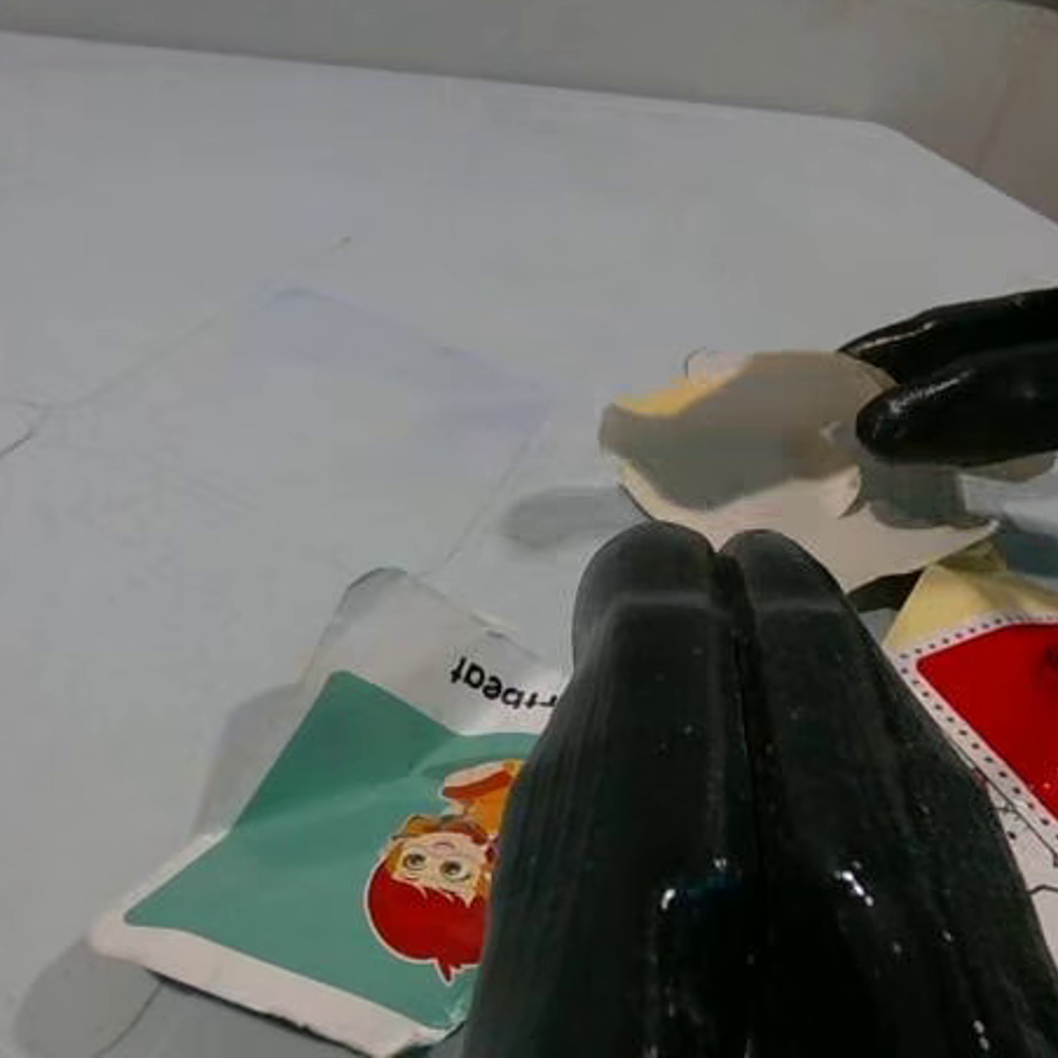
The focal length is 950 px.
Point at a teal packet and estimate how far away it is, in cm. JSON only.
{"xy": [331, 860], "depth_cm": 14.5}
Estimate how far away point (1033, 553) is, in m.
0.298
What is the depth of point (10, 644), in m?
0.178
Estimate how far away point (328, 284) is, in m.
0.333
